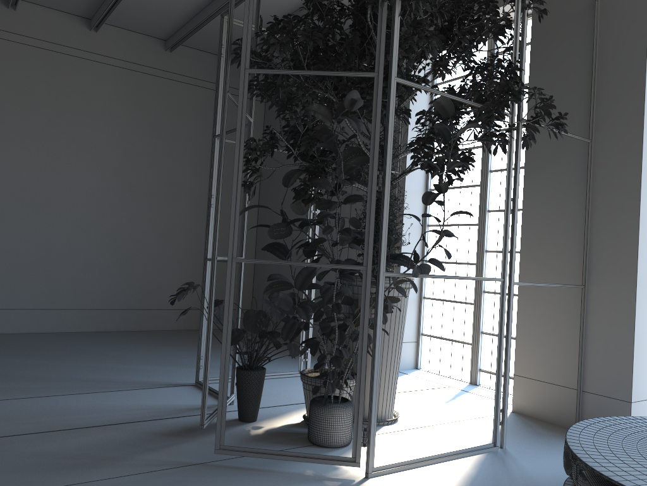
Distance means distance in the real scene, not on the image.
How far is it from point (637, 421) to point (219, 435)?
2.39m

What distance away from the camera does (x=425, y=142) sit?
13.1ft

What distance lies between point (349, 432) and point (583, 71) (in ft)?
11.0

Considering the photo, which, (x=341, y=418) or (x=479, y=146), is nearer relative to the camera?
(x=341, y=418)

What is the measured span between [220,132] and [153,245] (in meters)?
5.05

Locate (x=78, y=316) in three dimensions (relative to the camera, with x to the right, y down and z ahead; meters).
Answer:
(-3.38, 1.00, 7.72)

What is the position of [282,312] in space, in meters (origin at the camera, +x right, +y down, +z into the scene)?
(-0.27, 0.46, 3.72)

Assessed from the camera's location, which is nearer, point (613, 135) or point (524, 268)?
point (613, 135)

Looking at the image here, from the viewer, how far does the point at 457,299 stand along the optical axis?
242 inches

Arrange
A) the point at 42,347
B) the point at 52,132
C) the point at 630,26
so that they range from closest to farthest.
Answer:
the point at 630,26, the point at 42,347, the point at 52,132

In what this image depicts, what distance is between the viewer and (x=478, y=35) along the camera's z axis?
14.3 ft

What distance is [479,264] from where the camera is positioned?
5876 millimetres

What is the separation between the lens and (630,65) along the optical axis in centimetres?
418

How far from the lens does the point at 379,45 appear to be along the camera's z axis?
10.5 ft

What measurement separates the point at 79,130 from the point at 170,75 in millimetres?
1599

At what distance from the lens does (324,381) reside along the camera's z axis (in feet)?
12.4

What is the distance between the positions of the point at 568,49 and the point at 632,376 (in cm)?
263

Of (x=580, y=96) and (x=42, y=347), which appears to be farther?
(x=42, y=347)

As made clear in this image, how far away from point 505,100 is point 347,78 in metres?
1.05

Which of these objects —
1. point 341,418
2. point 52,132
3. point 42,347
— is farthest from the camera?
point 52,132

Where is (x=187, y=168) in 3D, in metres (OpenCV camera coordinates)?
(-2.09, -1.14, 8.59)

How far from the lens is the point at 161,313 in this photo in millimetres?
8382

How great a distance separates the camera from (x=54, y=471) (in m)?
2.93
